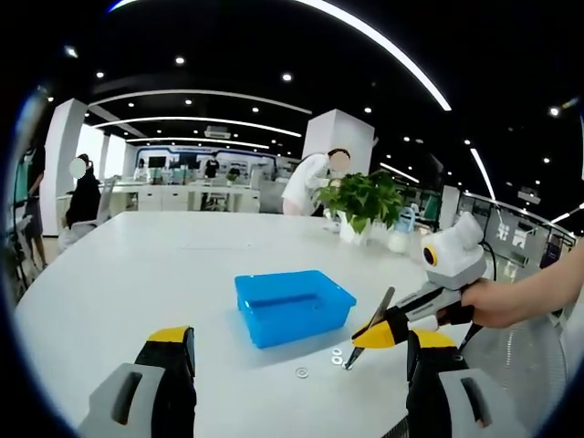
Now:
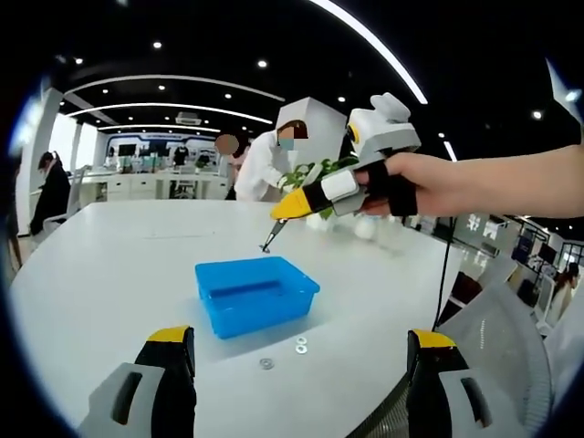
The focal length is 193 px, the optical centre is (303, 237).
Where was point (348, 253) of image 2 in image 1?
[381, 266]
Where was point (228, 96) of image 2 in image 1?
[256, 110]
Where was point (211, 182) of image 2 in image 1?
[243, 194]
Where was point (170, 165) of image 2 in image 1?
[201, 177]
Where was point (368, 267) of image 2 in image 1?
[401, 281]
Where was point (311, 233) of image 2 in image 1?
[345, 246]
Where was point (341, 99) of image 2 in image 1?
[368, 110]
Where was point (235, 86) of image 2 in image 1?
[262, 100]
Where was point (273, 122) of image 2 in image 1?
[302, 135]
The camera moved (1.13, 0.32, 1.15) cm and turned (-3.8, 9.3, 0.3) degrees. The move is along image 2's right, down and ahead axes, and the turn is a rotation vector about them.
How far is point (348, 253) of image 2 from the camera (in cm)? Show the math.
In image 1: (381, 266)
Lens distortion: too large to triangulate
Depth ~ 62.8 cm
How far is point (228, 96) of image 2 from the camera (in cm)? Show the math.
In image 1: (256, 110)
Lens distortion: too large to triangulate
Depth ~ 302.2 cm
